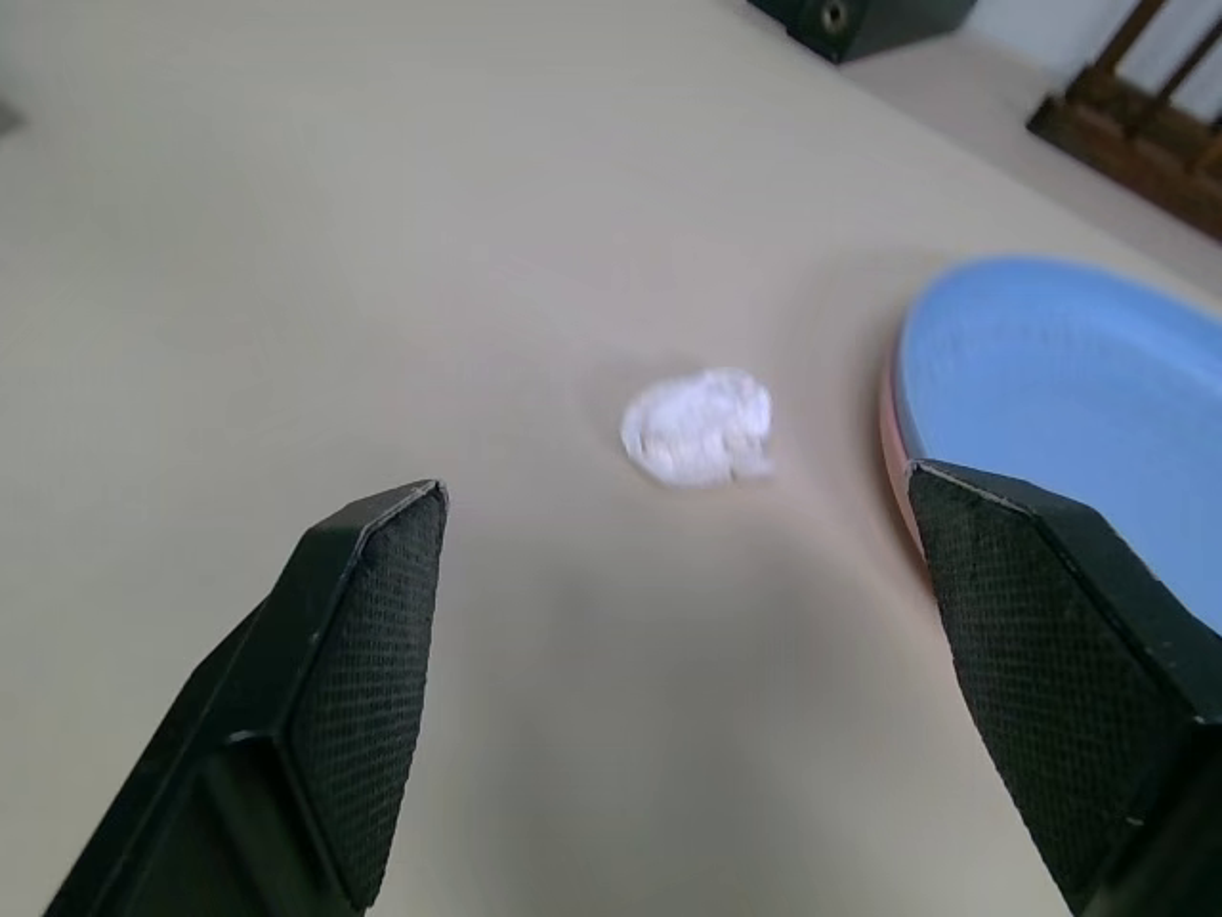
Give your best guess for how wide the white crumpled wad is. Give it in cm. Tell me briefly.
Looks like 4.2 centimeters.

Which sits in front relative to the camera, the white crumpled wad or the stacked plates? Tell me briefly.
The white crumpled wad, I think.

